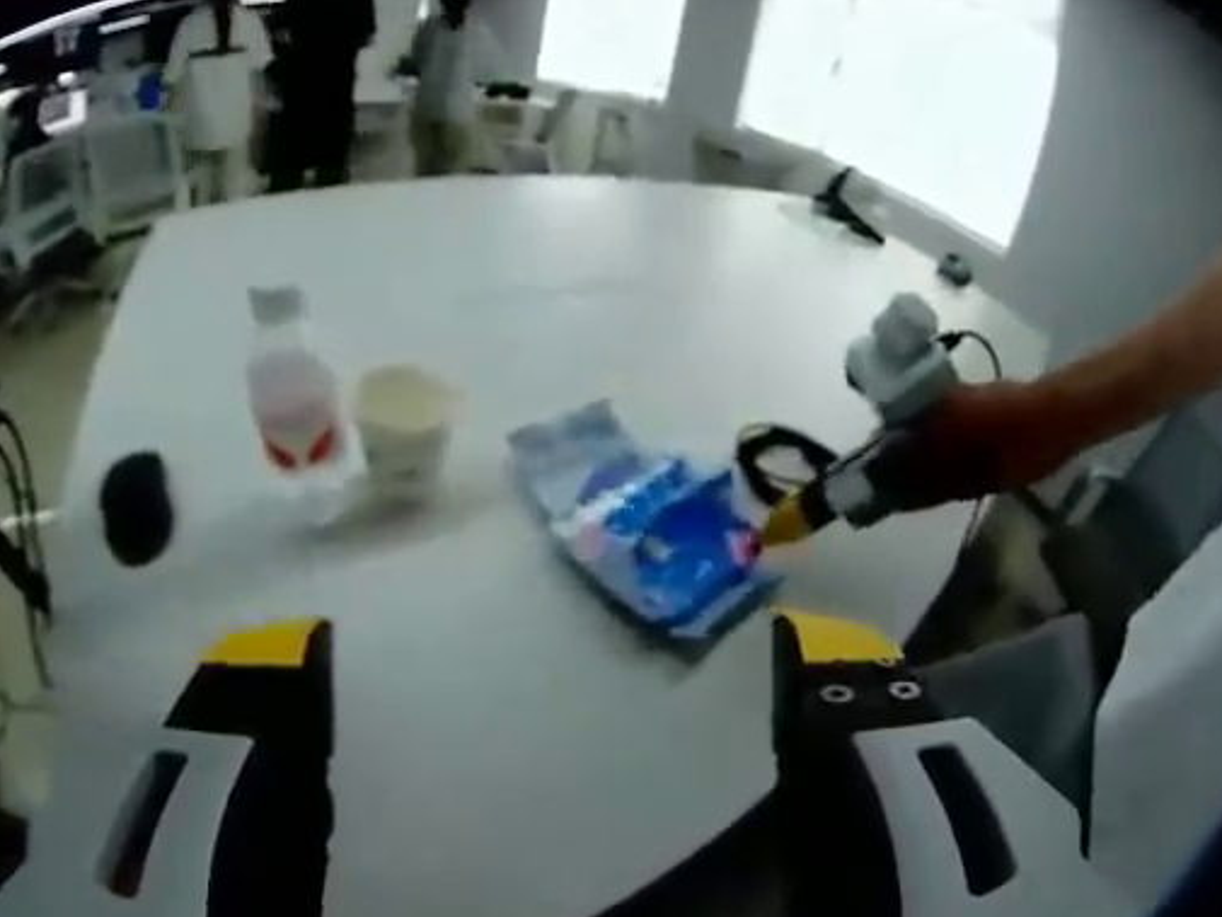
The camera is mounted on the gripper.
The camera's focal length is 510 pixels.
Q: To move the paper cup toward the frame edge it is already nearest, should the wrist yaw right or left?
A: right
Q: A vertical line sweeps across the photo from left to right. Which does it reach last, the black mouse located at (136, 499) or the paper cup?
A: the paper cup
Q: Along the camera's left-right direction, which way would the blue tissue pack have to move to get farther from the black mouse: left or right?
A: right
